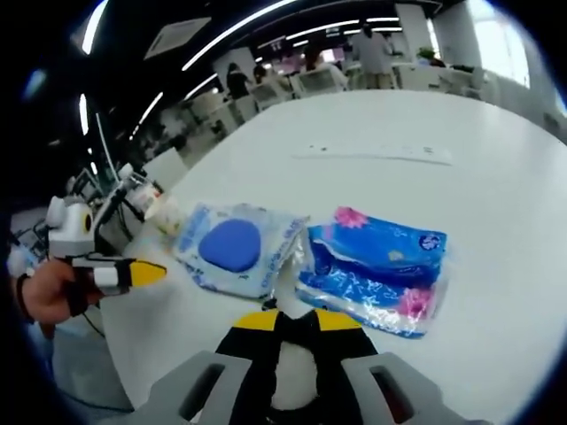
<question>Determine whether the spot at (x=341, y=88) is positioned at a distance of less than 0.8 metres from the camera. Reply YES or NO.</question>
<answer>NO</answer>
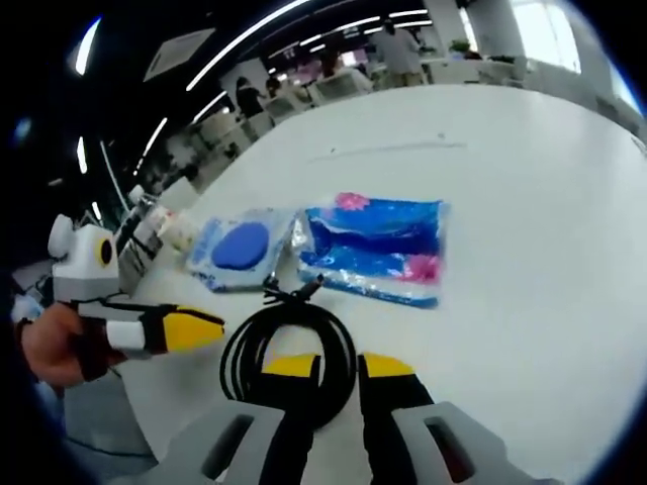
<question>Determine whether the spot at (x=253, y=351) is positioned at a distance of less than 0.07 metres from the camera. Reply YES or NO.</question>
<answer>NO</answer>
